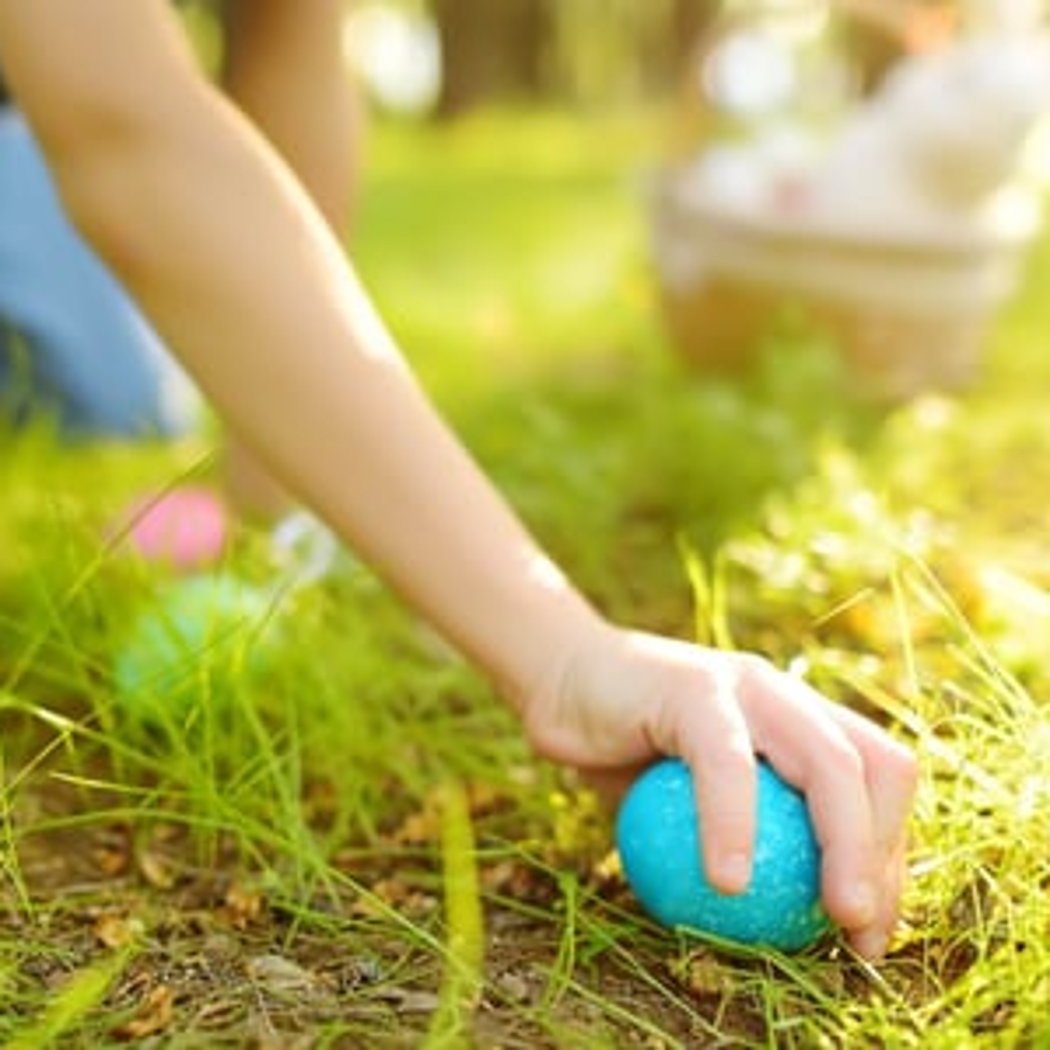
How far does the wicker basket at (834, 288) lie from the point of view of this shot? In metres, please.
It's roughly 1.899 m from the lens.

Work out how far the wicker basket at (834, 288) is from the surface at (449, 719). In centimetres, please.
Best guess: 66.7 cm.

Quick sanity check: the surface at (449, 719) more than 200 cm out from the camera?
Nope

